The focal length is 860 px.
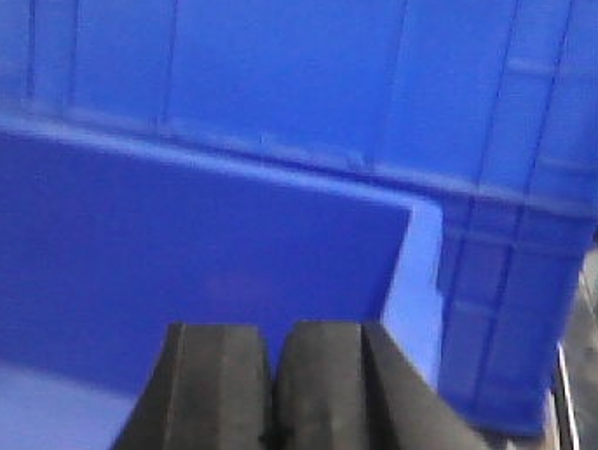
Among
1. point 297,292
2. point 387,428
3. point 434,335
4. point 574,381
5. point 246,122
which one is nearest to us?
point 387,428

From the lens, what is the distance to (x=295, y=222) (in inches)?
19.30

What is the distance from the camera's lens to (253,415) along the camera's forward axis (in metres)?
0.094

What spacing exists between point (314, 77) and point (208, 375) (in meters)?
0.442

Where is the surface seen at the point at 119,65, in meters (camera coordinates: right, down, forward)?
(-0.116, -0.103, 0.547)

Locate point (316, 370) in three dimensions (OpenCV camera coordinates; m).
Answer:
(0.002, 0.017, 0.103)

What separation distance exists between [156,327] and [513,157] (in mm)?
238

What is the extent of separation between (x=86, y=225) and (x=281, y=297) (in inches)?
4.90

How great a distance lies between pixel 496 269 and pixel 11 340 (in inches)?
12.14

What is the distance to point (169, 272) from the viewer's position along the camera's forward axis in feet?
1.686

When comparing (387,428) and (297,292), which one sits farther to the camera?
(297,292)

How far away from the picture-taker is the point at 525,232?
53.6 cm

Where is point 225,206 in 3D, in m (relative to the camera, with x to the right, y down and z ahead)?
(-0.042, -0.010, 0.495)

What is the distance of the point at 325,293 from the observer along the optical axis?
500 millimetres

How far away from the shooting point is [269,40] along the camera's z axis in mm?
525

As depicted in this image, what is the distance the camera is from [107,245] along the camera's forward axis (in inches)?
20.31

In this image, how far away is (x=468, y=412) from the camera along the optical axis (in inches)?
23.11

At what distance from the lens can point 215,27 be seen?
1.732 ft

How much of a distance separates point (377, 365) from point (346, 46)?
17.04 inches

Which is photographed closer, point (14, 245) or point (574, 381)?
point (14, 245)

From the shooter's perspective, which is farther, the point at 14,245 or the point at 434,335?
the point at 14,245

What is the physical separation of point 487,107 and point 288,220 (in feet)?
0.453

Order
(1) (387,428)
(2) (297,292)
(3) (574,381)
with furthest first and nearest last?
1. (3) (574,381)
2. (2) (297,292)
3. (1) (387,428)
